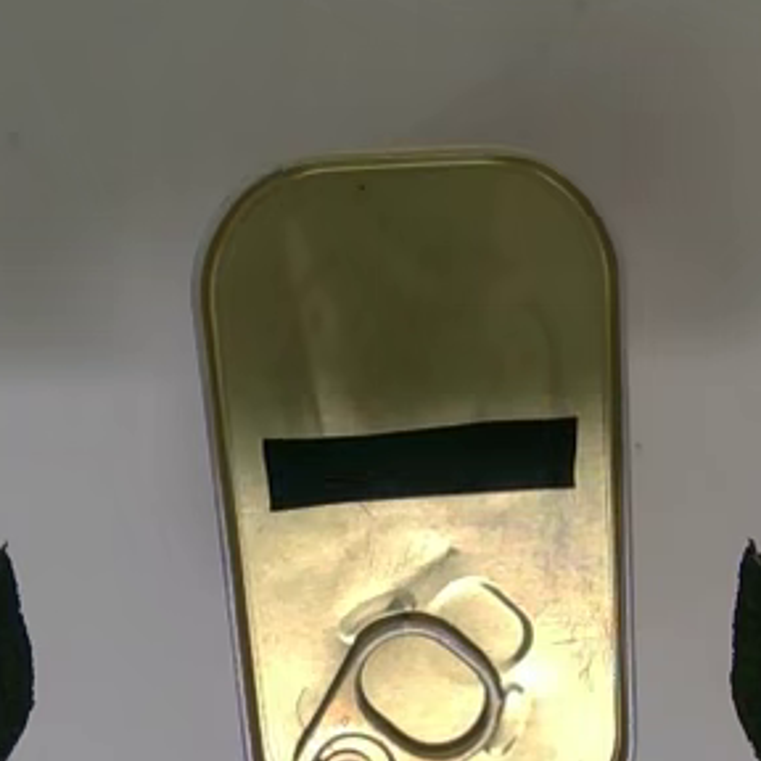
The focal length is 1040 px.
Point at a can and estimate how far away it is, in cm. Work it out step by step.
Location: (413, 326)
Edge pixels: (222, 518), (622, 495)
Apparent span = sqrt((622 - 222)^2 + (518 - 495)^2) = 401 px
Actual span: about 5.7 cm
Distance from the camera = focal length * actual span / apparent span = 1040 * 5.7 / 401 = 14.8 cm
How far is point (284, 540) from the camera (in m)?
0.15
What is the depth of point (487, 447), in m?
0.15
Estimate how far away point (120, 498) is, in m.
0.19
